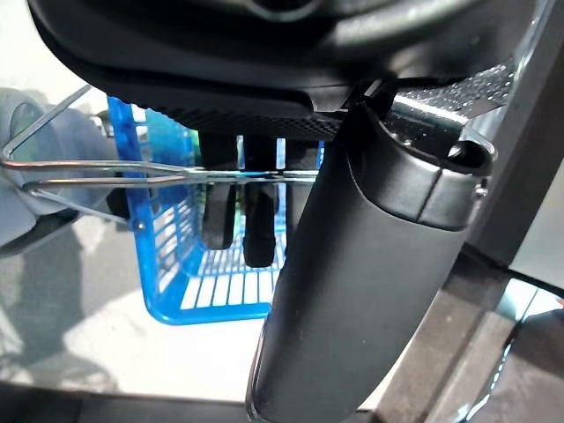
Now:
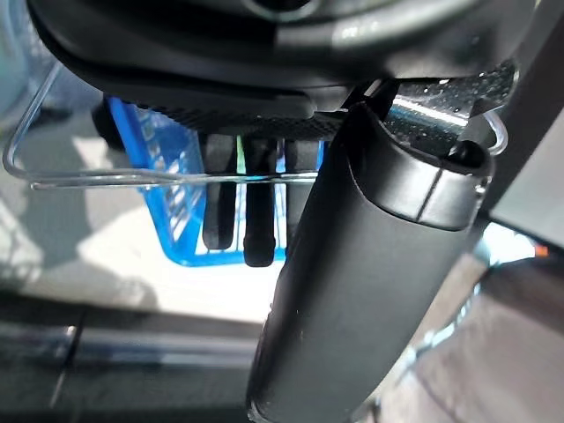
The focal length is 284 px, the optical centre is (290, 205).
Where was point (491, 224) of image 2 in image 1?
[512, 280]
